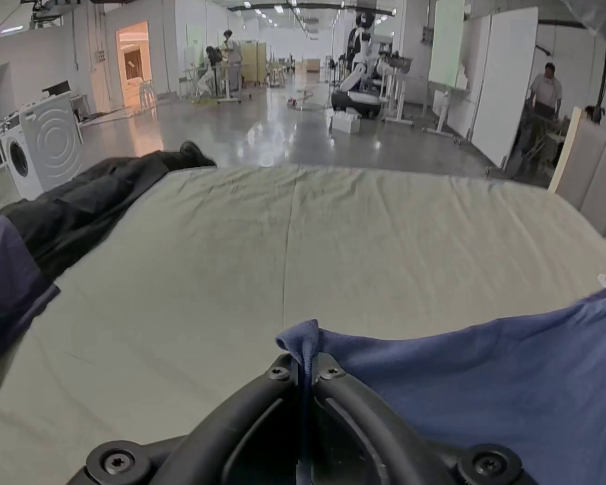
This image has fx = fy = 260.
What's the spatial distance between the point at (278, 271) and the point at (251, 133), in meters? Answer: Roughly 2.83 m.
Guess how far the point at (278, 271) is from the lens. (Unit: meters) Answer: Roughly 0.43 m.
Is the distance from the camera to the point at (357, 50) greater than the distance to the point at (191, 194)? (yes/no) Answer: Yes.
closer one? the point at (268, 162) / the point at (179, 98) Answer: The point at (268, 162).
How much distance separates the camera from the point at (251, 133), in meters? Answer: Roughly 2.86 m.
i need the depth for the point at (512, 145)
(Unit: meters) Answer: Roughly 1.92 m.
